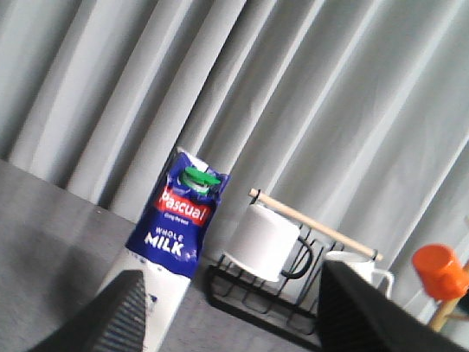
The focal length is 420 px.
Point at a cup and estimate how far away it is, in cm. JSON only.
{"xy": [363, 265], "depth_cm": 64.0}
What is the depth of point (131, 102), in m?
0.744
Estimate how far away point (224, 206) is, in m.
0.842
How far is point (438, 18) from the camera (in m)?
0.773
